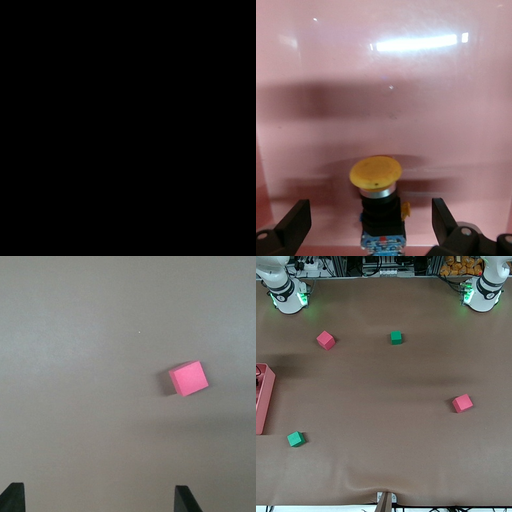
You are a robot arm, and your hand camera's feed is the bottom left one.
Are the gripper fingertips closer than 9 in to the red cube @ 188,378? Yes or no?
no
